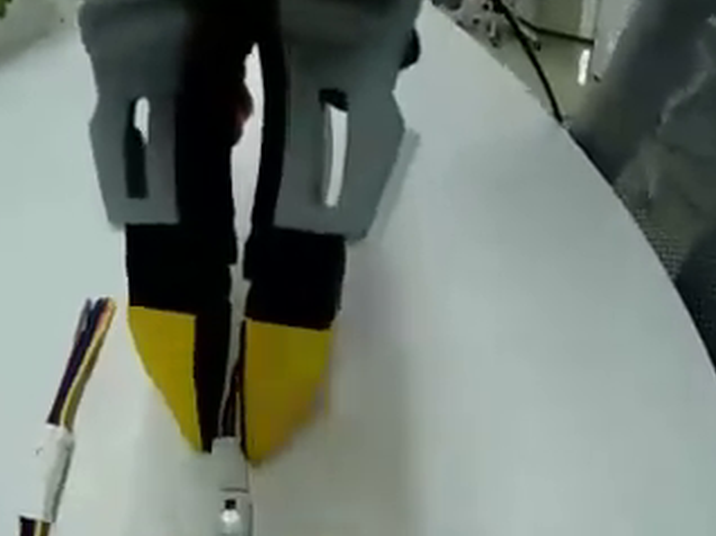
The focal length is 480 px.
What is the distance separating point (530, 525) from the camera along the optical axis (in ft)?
0.408

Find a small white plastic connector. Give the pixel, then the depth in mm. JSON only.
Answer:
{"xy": [233, 523], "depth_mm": 114}

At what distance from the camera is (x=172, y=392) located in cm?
11.9

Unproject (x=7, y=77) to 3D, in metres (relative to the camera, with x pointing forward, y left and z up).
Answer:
(0.399, 0.375, 0.234)

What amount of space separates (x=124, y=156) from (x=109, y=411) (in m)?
0.089

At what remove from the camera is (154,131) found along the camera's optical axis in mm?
106

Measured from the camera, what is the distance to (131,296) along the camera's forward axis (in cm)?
11.3

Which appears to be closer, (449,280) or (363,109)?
(363,109)

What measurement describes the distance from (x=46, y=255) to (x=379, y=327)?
0.161 meters

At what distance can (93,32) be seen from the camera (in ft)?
0.322

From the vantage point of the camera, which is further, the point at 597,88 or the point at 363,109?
the point at 597,88

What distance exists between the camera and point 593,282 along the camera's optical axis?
0.199 metres

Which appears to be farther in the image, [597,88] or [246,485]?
[597,88]

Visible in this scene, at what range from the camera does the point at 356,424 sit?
14.6cm

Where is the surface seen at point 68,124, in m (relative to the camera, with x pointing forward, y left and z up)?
(0.291, 0.204, 0.112)

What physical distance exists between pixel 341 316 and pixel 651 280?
0.517 feet

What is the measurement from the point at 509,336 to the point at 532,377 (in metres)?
0.019

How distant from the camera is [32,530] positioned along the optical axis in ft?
0.333
